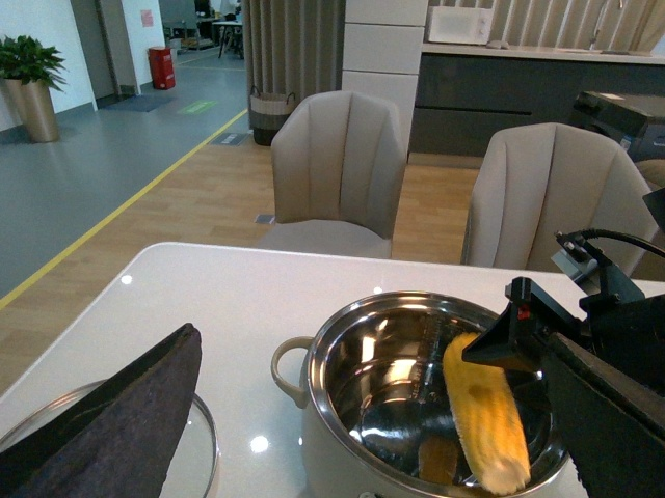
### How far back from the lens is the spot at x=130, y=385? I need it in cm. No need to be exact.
8cm

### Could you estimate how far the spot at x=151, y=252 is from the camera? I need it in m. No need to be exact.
0.82m

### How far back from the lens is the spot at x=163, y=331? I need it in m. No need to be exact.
0.63m

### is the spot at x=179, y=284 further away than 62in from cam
No

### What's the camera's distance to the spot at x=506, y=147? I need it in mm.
1089mm

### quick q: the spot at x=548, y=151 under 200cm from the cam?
Yes

